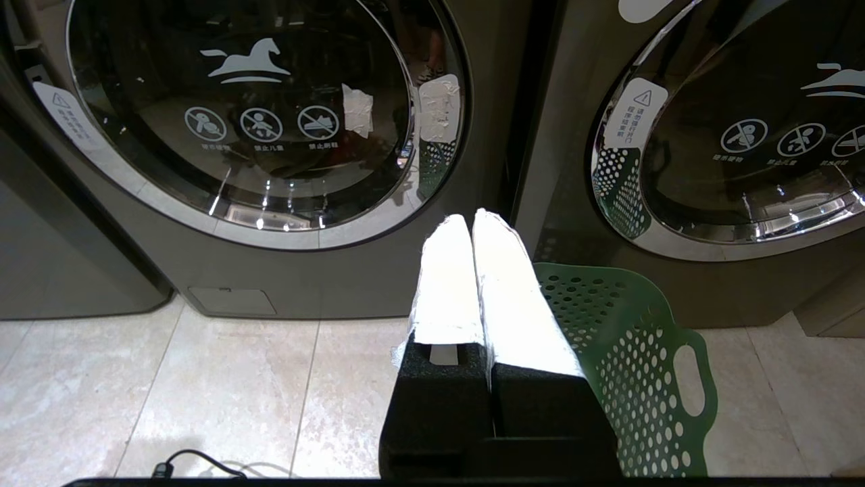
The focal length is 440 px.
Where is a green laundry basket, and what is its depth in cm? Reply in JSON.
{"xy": [608, 303], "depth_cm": 80.6}
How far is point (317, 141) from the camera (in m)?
0.602
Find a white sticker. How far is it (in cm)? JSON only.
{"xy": [640, 100], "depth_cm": 51.4}
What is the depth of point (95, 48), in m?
0.485
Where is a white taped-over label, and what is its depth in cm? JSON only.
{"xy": [440, 90], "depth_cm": 53.6}
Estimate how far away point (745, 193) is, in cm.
65.7
